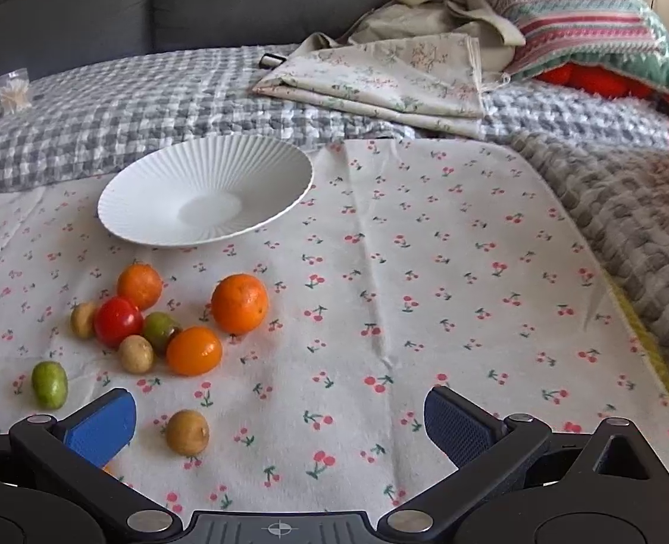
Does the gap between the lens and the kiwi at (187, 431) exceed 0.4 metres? nope
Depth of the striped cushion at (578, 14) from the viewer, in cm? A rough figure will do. ~55 centimetres
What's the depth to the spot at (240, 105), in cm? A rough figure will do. ~55 centimetres
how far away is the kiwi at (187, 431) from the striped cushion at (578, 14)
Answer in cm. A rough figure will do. ~77 centimetres
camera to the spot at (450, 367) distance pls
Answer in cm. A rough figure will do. ~29 centimetres
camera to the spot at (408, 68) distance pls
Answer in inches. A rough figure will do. ~25 inches
